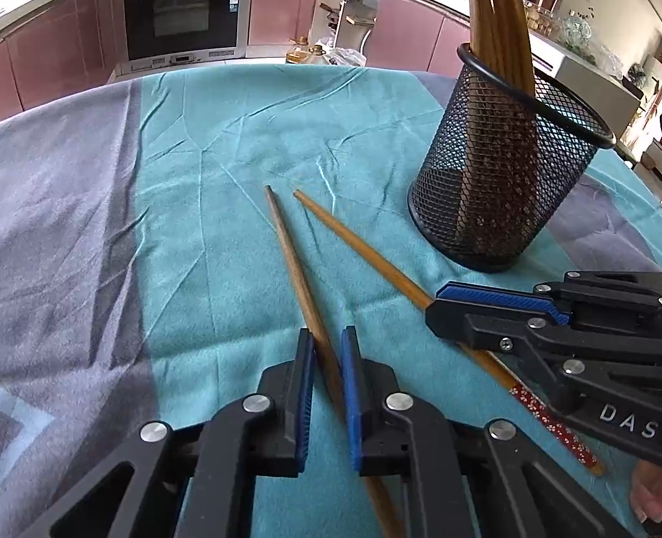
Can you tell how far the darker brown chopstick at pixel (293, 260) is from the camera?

It's about 152mm away.

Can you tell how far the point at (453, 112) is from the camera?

It's about 139mm away.

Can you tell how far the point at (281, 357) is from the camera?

It's about 126mm away.

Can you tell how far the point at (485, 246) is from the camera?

It's about 160mm away.

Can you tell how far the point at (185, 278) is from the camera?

It's about 137mm away.

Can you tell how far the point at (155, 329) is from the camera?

It's about 120mm away.

